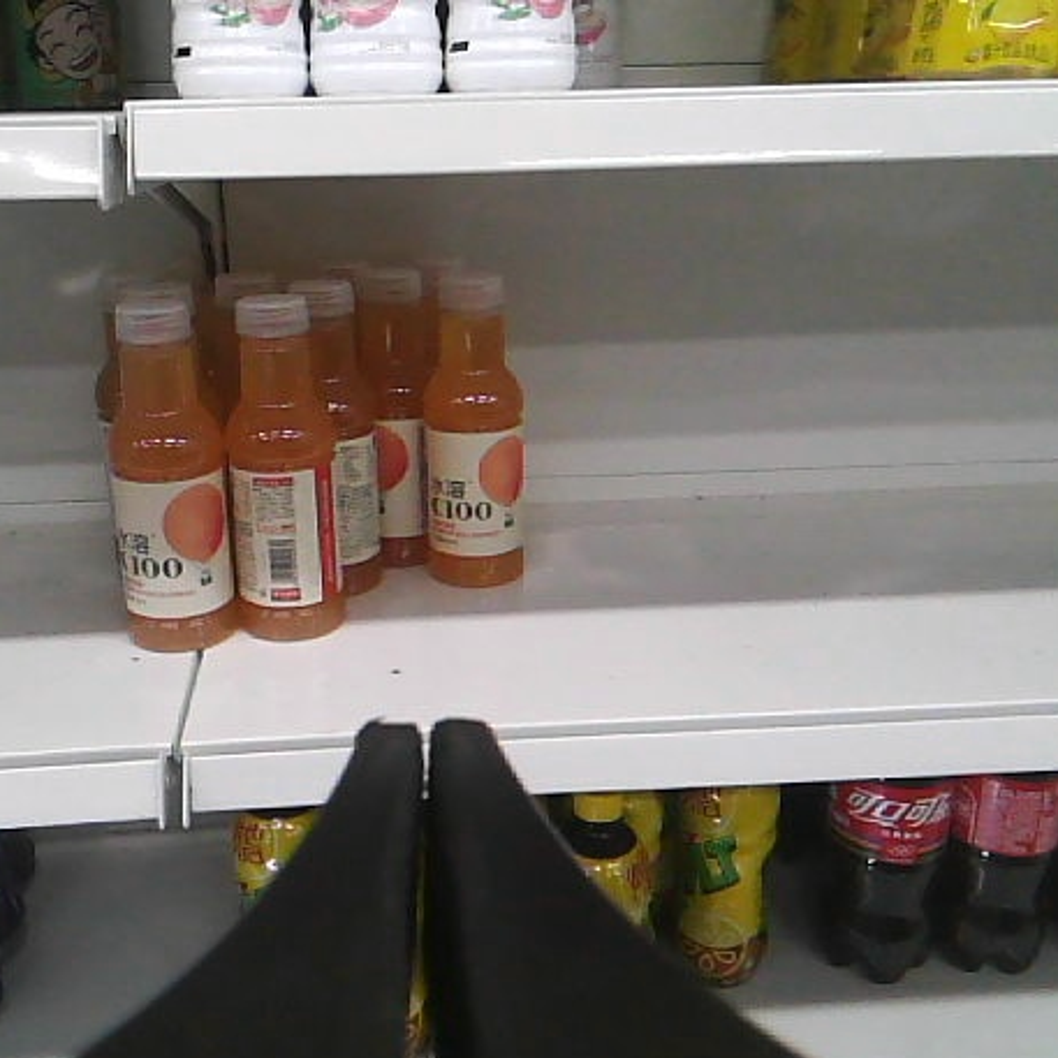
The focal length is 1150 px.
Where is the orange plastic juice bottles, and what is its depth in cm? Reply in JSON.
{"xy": [174, 487], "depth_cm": 63.0}
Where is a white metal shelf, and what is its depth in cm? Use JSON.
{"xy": [725, 698], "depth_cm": 60.5}
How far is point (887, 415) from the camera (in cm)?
89.4
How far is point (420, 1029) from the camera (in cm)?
10.6
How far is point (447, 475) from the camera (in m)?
0.724
